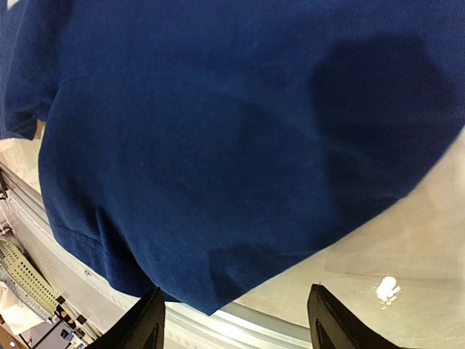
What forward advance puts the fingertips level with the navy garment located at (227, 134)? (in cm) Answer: roughly 2.3 cm
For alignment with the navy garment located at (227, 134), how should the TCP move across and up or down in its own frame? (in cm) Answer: left 0.3 cm, up 6.3 cm
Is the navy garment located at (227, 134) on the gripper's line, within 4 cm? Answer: no
